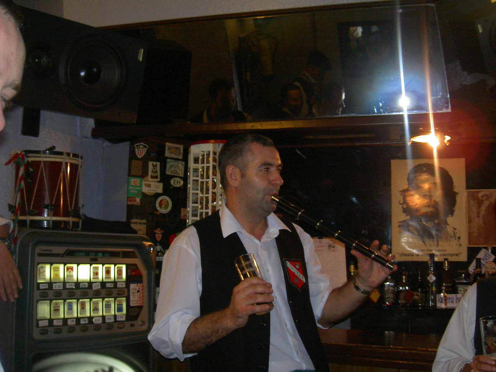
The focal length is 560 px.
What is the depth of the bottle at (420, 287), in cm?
337.5
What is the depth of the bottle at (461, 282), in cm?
334.5
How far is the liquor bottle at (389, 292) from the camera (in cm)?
341.5
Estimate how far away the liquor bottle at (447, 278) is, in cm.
336.9
